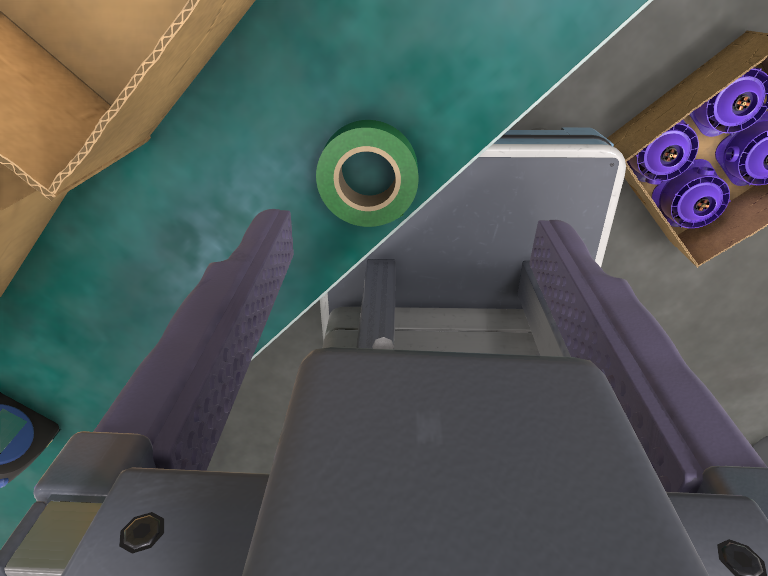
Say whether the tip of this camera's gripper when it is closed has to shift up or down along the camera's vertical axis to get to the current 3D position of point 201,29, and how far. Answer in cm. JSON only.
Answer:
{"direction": "up", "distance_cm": 9.7}

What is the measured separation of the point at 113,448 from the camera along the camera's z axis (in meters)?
0.075

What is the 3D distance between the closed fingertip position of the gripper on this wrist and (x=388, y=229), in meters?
0.172

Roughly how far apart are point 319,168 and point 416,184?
5.9 cm

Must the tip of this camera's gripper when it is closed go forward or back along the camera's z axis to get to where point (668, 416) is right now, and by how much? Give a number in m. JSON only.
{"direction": "back", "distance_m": 0.079}

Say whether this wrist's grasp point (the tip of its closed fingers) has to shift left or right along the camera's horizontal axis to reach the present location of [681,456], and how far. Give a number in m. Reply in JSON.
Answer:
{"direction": "right", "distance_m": 0.039}

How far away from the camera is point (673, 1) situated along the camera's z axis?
91.2cm

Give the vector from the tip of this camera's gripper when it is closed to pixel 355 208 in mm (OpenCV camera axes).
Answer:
(-27, -33, 143)

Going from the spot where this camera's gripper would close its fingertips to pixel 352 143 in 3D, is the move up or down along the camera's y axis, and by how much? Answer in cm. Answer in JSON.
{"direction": "up", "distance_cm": 6.7}

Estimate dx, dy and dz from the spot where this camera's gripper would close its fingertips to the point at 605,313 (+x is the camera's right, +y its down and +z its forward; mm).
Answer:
(42, 23, -52)

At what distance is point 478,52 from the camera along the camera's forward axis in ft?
0.915

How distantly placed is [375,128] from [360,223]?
0.060m

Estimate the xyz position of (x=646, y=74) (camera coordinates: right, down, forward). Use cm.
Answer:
(51.8, -42.1, 97.8)

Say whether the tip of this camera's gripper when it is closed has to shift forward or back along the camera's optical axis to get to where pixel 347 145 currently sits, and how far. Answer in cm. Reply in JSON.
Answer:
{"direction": "forward", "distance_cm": 12.2}

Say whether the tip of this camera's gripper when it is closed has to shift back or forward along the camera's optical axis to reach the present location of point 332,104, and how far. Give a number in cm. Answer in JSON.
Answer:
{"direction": "forward", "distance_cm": 12.8}

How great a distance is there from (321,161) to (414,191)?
59mm

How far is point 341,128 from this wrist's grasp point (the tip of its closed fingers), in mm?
158

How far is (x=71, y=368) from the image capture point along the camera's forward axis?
0.413m

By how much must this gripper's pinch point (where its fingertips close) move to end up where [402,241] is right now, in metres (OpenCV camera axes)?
(0.025, -0.071, 0.773)

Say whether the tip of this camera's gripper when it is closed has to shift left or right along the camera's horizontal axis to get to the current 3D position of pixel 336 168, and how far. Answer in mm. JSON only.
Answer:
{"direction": "left", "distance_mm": 38}
